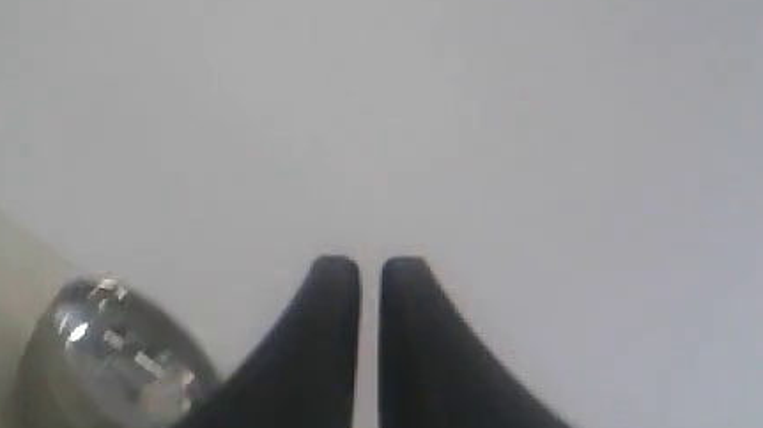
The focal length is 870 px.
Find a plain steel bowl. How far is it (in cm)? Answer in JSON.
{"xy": [110, 370], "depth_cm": 52.3}
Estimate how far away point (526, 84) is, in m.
0.667
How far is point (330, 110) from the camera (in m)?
0.657
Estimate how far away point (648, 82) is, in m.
0.676
